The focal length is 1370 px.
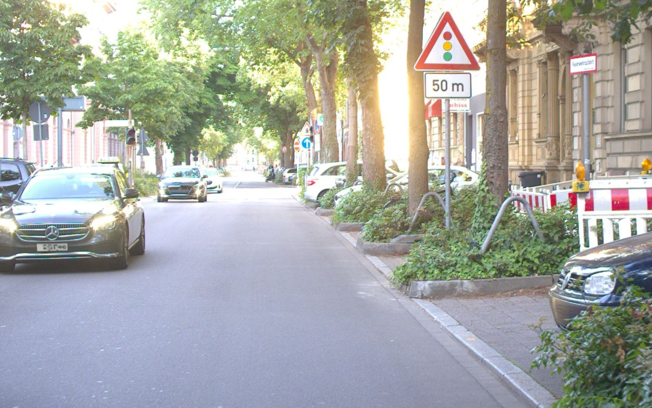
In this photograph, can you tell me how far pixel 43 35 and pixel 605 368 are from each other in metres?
30.0

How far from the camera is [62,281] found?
17.8 m

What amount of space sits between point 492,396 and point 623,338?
7.11ft

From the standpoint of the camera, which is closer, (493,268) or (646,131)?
(493,268)

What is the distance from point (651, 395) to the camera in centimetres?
658

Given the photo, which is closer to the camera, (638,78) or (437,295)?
(437,295)

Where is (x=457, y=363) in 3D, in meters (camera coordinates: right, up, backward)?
(1.02, -1.22, -10.58)

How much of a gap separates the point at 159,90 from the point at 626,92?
36098mm

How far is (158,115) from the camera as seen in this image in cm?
6677

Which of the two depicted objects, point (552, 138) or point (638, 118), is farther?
point (552, 138)

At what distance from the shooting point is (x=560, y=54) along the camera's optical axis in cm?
3735

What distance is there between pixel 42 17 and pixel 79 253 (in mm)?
18413

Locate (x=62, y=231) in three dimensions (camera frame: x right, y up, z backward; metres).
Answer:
(-3.60, -0.37, -18.68)

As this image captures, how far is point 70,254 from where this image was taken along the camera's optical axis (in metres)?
18.8

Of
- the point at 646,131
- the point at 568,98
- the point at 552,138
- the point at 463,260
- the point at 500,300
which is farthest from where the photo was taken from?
the point at 552,138

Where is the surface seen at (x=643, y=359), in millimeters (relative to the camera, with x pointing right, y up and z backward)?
(1604, -777, -6890)

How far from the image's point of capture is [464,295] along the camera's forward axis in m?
15.0

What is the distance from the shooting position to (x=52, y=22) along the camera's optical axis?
37.2 metres

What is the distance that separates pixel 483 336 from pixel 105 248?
8041mm

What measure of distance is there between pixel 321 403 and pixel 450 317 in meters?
4.89

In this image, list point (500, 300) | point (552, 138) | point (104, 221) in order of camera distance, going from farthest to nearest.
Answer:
point (552, 138)
point (104, 221)
point (500, 300)

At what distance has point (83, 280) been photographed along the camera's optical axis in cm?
1787

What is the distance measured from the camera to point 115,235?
18.9 metres
